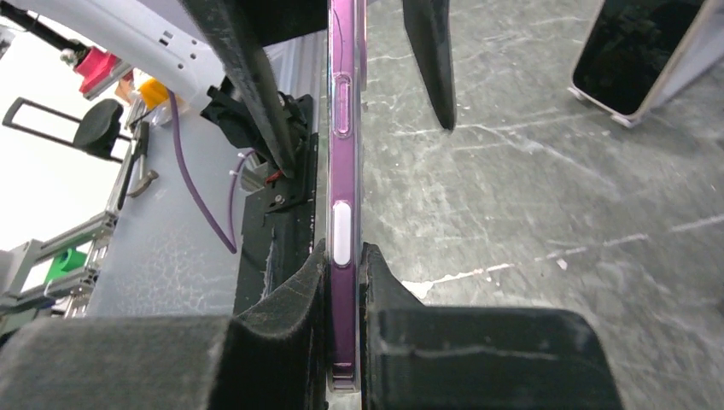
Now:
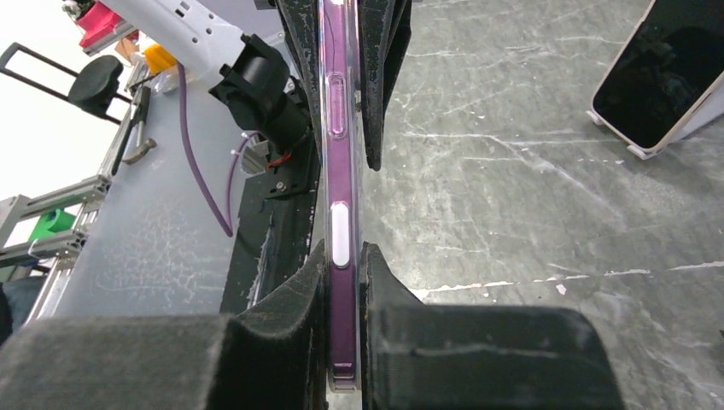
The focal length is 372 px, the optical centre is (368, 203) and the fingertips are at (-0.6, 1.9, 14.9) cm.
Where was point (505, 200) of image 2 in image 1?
[498, 184]
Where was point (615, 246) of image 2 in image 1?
[611, 215]
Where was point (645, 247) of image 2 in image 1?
[640, 212]
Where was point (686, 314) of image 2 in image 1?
[689, 273]
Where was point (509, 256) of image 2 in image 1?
[508, 239]
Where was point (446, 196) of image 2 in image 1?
[440, 188]
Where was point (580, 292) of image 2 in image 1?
[581, 265]
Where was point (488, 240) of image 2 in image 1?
[486, 225]
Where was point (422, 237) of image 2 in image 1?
[420, 230]
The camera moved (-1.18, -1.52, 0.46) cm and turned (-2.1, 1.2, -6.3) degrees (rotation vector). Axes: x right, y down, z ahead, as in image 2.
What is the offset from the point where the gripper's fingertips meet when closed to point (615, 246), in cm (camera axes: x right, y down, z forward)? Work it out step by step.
Match in image 1: (611, 215)
Lens distortion: small
With the camera's turn undone = (611, 215) rotated by (2.1, -1.2, 6.3) degrees = (598, 227)
Parallax in y = 227 - 246 = -19 px
Pixels from centre = 227 - 203 = 24 px
Depth = (focal length · move down - pixels from centre · move ahead) / parallax = (372 · (-1.52) - 24 · 0.46) / (-19) = (-565.44 - 11.04) / (-19) = -576.48 / (-19) = 30.3 cm
Right of the camera ≈ 20.4 cm
Down from the camera ≈ 3.5 cm
From the fingertips = (right, down, depth) - fingertips = (20.4, 3.5, 30.3) - (-0.6, 1.9, 14.9) = (21.0, 1.6, 15.4) cm
If I closed now, would that point be between the fingertips? no
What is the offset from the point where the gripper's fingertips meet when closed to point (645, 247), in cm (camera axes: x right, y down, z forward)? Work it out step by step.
Match in image 1: (640, 212)
Lens distortion: small
With the camera's turn undone = (640, 212) rotated by (2.1, -1.2, 6.3) degrees = (626, 227)
Parallax in y = 227 - 247 = -20 px
Pixels from centre = 227 - 203 = 24 px
Depth = (focal length · move down - pixels from centre · move ahead) / parallax = (372 · (-1.52) - 24 · 0.46) / (-20) = (-565.44 - 11.04) / (-20) = -576.48 / (-20) = 28.8 cm
Right of the camera ≈ 21.7 cm
Down from the camera ≈ 3.4 cm
From the fingertips = (right, down, depth) - fingertips = (21.7, 3.4, 28.8) - (-0.6, 1.9, 14.9) = (22.3, 1.5, 13.9) cm
If I closed now, would that point be between the fingertips? no
